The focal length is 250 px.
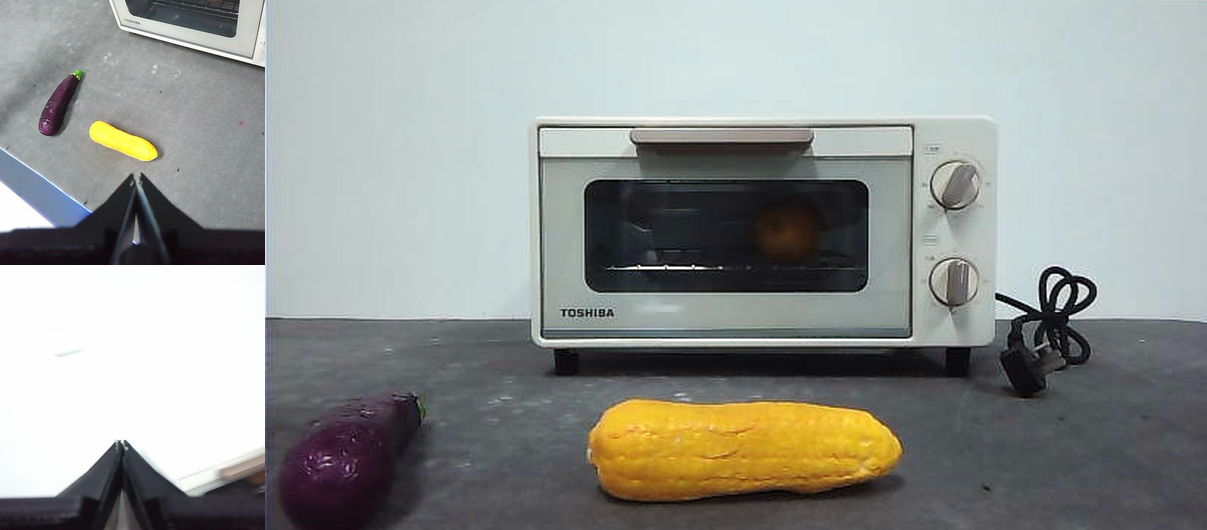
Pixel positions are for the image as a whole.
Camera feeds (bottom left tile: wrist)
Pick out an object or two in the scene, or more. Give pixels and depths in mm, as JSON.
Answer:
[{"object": "oven", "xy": [255, 466], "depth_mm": 447}]

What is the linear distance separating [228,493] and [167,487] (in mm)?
446

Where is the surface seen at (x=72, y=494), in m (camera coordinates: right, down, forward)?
(-0.019, 0.031, 0.078)

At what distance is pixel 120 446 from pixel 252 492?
459 mm

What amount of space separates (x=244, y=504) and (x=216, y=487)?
45.0cm

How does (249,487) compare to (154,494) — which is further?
(249,487)

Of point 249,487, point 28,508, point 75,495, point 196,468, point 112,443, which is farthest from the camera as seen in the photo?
point 112,443

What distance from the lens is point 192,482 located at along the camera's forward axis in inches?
17.68

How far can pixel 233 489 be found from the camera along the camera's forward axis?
0.475 m

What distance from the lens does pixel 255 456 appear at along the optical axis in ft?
1.504

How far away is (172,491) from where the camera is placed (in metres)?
0.082

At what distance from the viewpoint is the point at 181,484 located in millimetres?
445

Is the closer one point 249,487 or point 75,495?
point 75,495

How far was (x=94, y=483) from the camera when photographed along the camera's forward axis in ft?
0.282

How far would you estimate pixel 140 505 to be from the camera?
0.075 metres

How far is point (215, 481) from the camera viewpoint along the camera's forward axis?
1.514 ft

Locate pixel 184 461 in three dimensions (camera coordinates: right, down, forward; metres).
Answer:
(0.097, 0.121, 0.477)

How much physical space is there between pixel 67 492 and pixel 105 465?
0.075 feet
